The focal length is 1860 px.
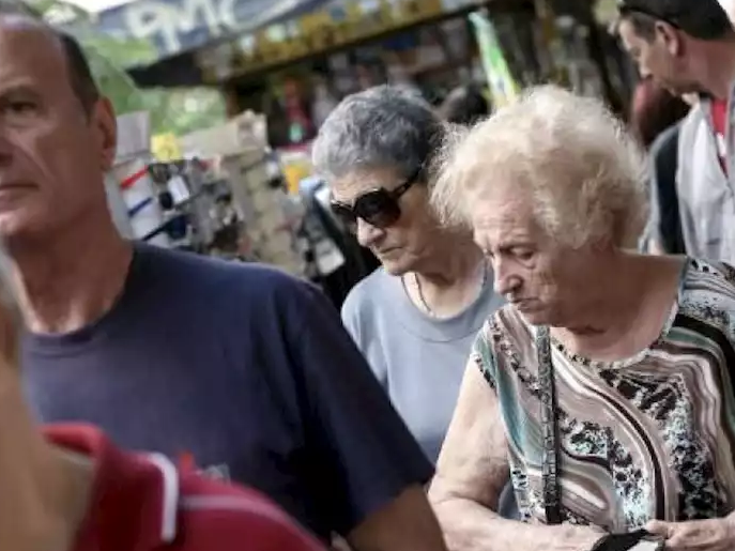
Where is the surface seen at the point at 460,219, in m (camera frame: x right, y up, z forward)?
(0.18, 0.11, 3.56)

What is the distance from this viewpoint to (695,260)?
3.42m

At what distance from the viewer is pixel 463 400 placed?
11.4 ft

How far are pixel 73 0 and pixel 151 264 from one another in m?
8.24

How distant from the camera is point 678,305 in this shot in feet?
10.7

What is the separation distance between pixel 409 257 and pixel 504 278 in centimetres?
80

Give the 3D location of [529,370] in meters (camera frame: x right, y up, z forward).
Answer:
(0.29, -0.17, 3.35)

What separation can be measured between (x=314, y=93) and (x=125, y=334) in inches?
412

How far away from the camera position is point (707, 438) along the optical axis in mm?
3211

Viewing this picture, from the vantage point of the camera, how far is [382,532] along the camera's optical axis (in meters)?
2.46

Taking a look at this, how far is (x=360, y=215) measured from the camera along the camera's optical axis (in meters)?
4.20

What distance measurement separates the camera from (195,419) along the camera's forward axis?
240 cm

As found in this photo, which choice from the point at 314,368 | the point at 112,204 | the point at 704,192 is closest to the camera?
the point at 314,368

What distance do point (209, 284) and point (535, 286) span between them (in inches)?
39.0

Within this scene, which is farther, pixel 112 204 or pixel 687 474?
pixel 112 204

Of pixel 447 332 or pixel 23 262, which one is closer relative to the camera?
pixel 23 262

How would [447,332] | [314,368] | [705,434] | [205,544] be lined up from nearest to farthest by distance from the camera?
[205,544]
[314,368]
[705,434]
[447,332]

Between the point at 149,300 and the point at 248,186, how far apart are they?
5.25 metres

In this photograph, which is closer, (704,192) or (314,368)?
(314,368)

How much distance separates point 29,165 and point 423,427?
1.71 metres

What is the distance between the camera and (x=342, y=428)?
243 centimetres

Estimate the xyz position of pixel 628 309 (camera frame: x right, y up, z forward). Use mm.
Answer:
(465, -61, 3322)

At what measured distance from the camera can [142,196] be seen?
22.5 feet
